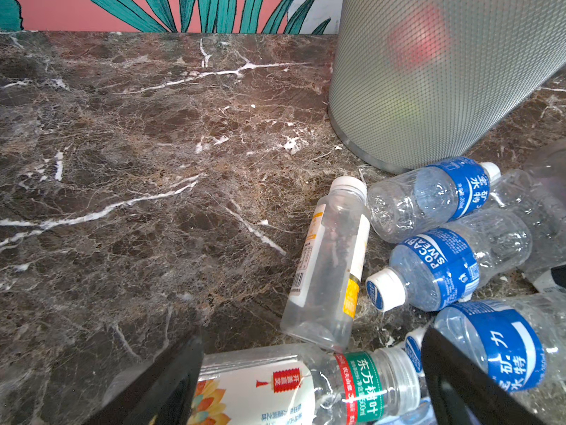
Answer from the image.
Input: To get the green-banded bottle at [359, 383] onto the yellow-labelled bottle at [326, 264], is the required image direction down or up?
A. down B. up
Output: B
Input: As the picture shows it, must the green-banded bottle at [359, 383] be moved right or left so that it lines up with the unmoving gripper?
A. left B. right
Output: A
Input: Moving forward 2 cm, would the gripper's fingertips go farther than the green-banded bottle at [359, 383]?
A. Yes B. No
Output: B
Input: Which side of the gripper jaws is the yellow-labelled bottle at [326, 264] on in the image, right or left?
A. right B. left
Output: A
